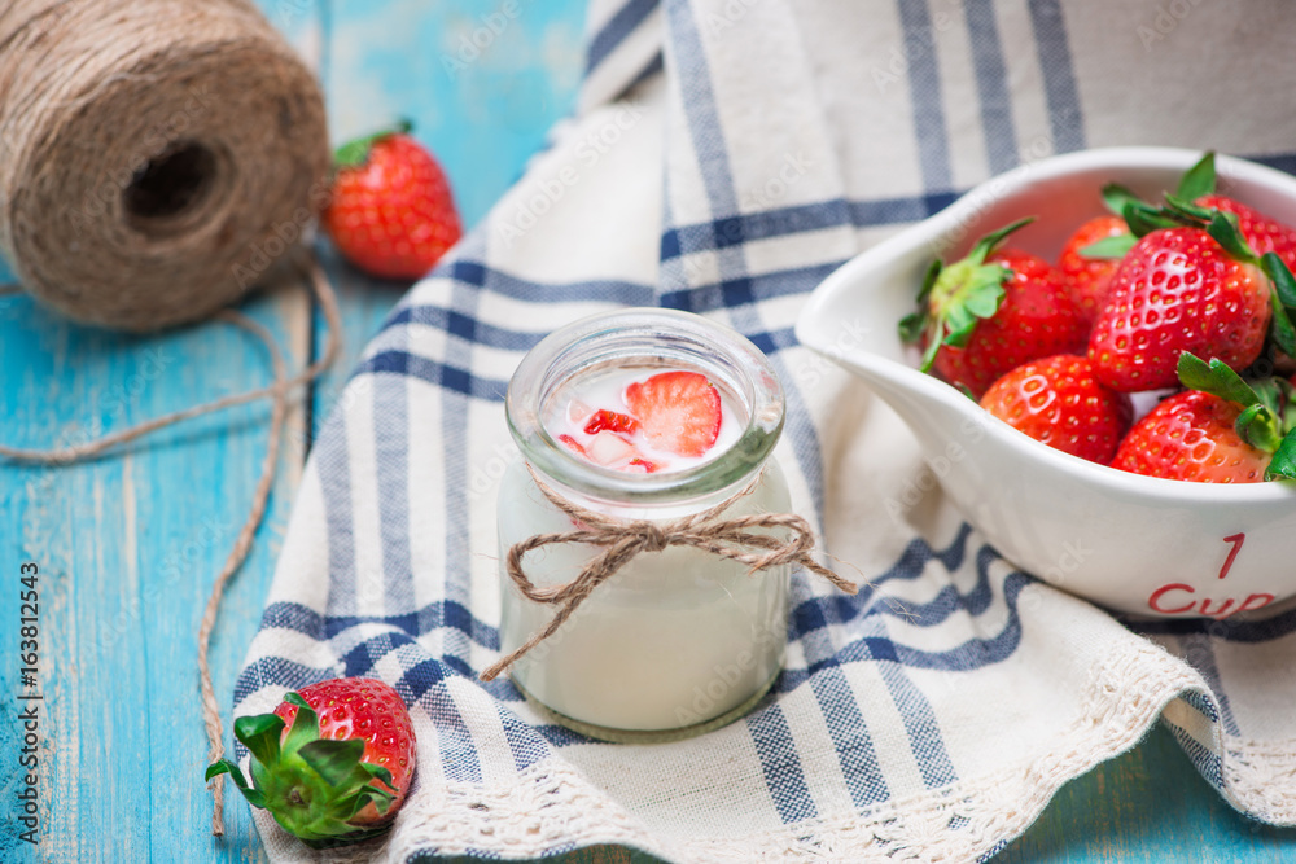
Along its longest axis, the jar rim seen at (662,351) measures 5.8 cm.
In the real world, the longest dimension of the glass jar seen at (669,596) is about 9.1 cm.
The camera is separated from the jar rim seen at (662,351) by 37.4 cm.
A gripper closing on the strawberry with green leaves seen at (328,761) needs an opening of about 3.2 cm.
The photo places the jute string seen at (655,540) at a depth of 34.1 cm.
